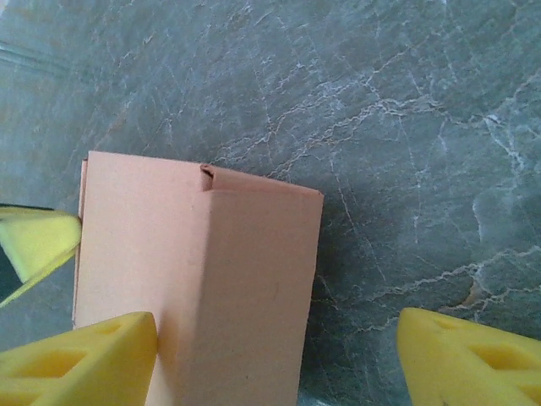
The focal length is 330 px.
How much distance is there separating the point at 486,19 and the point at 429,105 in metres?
0.03

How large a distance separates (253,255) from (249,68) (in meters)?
0.10

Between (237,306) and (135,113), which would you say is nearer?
(237,306)

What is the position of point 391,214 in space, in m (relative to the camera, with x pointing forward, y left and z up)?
(0.114, -0.041, -0.005)

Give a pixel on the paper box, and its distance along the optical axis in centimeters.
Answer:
(211, 271), 8.4 centimeters

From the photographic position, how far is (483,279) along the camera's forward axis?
9.6 cm

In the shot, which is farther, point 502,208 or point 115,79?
point 115,79

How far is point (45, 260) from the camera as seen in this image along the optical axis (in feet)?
0.57

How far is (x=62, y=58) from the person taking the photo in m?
0.34

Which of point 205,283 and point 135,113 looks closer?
point 205,283

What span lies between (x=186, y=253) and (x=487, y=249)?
0.282 ft

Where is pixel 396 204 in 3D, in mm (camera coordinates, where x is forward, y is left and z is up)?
(113, -42, -1)

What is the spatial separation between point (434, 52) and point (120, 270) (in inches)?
5.42

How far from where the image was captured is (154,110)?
0.712 feet

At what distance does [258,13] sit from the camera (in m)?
0.16

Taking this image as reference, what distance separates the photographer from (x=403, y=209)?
0.367 ft

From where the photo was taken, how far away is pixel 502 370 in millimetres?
61

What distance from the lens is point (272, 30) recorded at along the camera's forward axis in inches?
5.96
